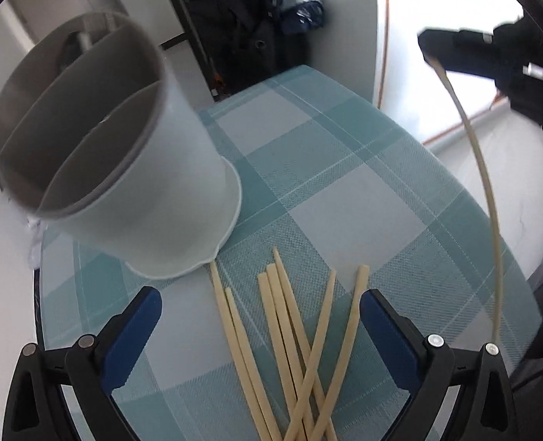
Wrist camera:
Does the teal checked tablecloth @ 337,177 lie farther from the camera than the surface at 397,307? yep
how far away is the surface at 371,276 from the camera in this shot
Round it. approximately 15 cm
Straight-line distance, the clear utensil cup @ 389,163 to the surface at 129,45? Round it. No clear utensil cup in view, so I can't say.
Does the gap between the lens and the surface at 186,275 exceed 22 cm? nope
